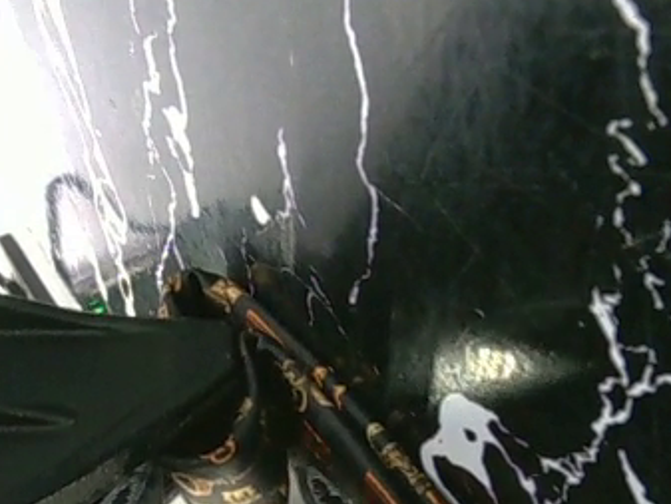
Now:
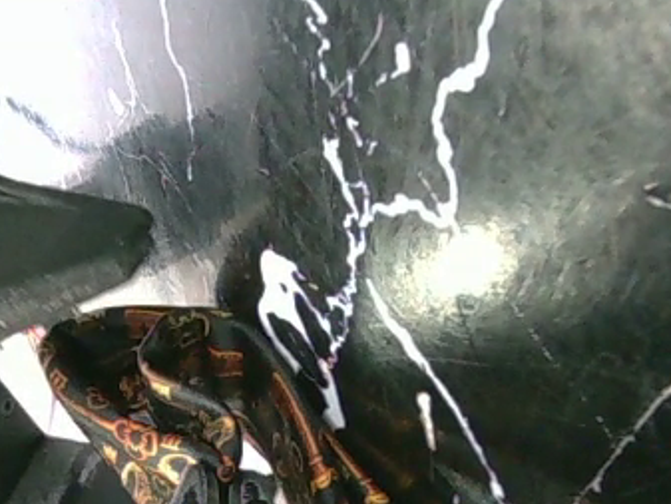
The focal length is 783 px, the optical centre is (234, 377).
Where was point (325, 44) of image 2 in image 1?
[633, 189]
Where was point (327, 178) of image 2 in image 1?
[587, 334]
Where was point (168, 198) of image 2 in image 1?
[311, 316]
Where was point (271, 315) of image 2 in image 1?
[440, 458]
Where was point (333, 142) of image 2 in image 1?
[610, 297]
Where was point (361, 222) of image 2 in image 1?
[631, 389]
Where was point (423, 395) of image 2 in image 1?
out of view
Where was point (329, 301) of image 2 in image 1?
[544, 463]
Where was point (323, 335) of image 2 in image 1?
[521, 495]
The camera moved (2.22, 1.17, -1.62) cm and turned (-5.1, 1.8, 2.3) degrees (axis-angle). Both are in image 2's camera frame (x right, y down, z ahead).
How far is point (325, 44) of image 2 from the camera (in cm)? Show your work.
Match in image 1: (633, 189)
Lens distortion: small
Without the rotation = (633, 189) rotated by (5.1, -1.8, -2.3) degrees = (603, 101)
Disparity in x = 603 − 325 = 278 px
Pixels from centre = 603 − 234 = 369 px
Depth = (focal length × move right − pixels from centre × move ahead) / disparity = (783 × 2.22 − 369 × (-1.62)) / 278 = (1738.26 − (-597.78)) / 278 = 2336.04 / 278 = 8.4 cm
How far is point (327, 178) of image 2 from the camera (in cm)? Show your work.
Match in image 1: (587, 334)
Lens distortion: small
Without the rotation = (587, 334) rotated by (5.1, -1.8, -2.3) degrees = (558, 251)
Disparity in x = 558 − 327 = 231 px
Pixels from centre = 558 − 234 = 324 px
Depth = (focal length × move right − pixels from centre × move ahead) / disparity = (783 × 2.22 − 324 × (-1.62)) / 231 = (1738.26 − (-524.88)) / 231 = 2263.14 / 231 = 9.8 cm
